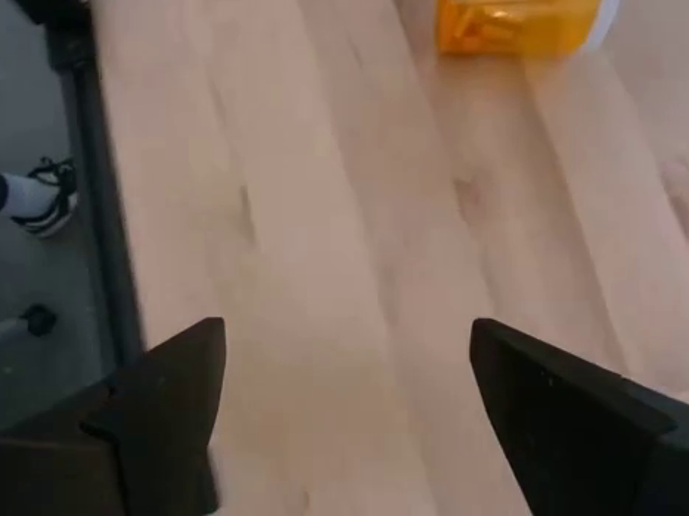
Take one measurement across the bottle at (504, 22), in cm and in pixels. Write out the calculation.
Actual size: about 7.0 cm
Opposite edges: (435, 22), (611, 22)
Apparent size = 611 - 435 = 176 px
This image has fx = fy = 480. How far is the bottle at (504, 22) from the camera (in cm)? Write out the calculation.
Distance from the camera = focal length * actual size / apparent size = 480 * 7.0 / 176 = 19.1 cm
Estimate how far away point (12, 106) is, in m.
1.024
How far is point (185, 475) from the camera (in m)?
0.081
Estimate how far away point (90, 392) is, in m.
0.069
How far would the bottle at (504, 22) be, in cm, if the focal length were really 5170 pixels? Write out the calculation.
Distance from the camera = focal length * actual size / apparent size = 5170 * 7.0 / 176 = 205.6 cm
